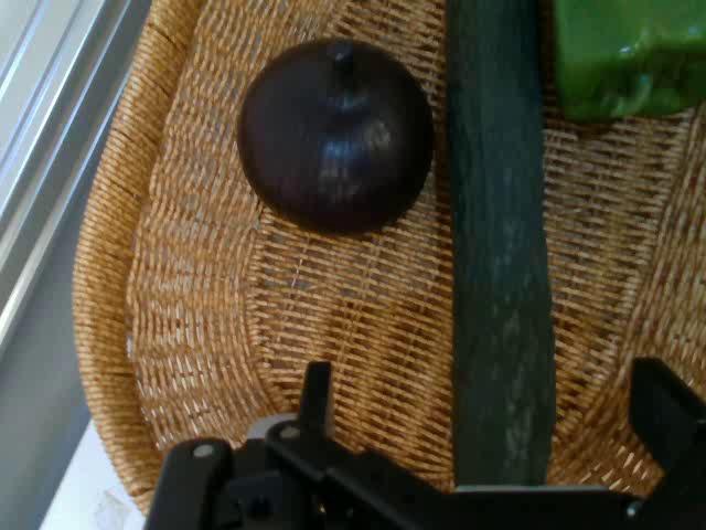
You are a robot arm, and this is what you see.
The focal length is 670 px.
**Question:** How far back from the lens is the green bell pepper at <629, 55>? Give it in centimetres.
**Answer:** 23.2 centimetres.

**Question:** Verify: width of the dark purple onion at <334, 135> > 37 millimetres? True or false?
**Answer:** True.

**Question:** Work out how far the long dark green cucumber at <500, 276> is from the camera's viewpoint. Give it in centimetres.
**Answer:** 24.1 centimetres.

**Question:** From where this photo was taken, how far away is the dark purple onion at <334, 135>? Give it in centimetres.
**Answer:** 24.9 centimetres.

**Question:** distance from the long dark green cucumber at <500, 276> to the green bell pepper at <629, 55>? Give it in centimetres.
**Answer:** 8.7 centimetres.

